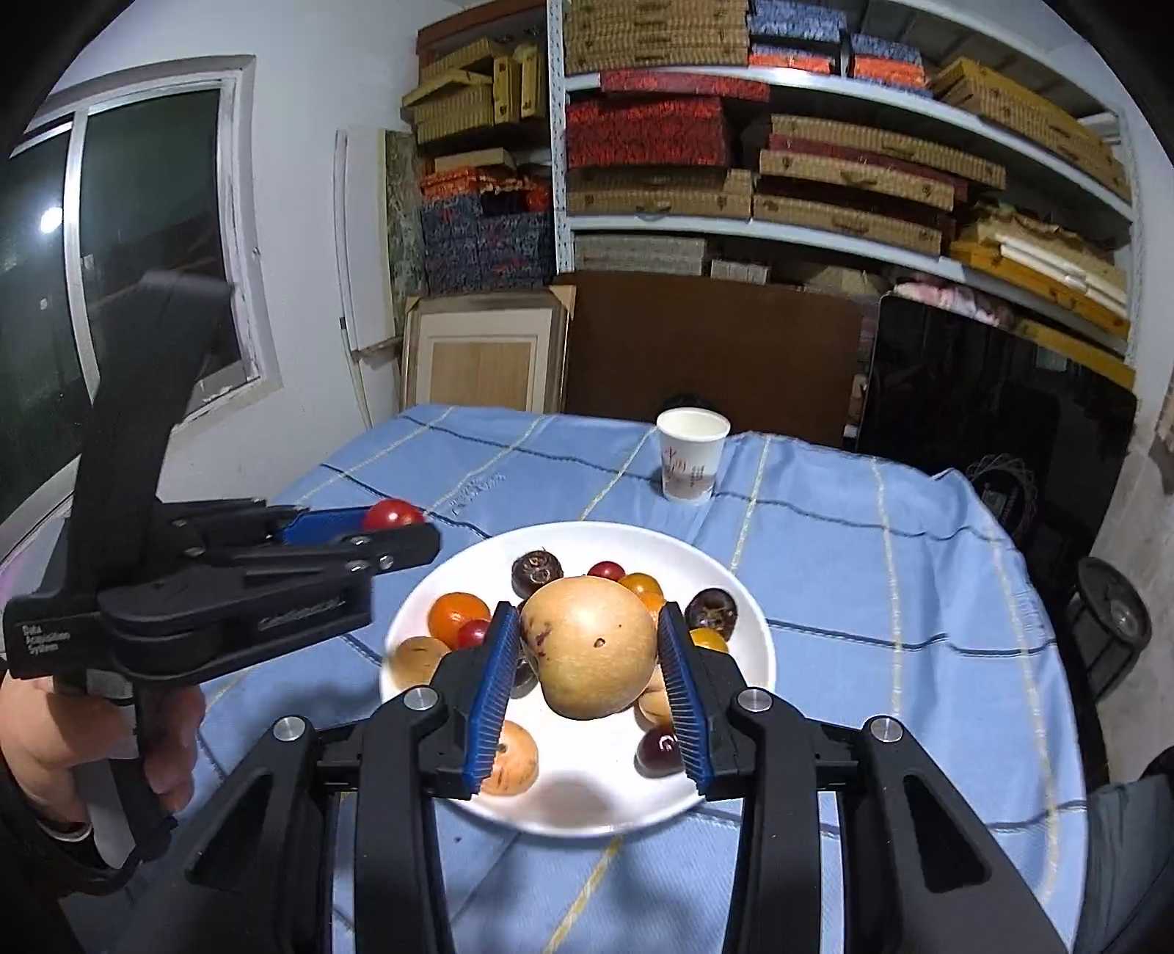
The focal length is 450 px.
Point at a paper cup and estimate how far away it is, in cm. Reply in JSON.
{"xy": [690, 435], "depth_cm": 43.3}
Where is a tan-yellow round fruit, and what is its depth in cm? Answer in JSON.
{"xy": [588, 630], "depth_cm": 11.6}
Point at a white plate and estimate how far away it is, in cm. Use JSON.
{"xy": [588, 789], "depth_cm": 22.0}
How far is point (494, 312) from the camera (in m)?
1.33
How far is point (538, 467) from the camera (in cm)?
54.3
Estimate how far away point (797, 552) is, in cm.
39.6
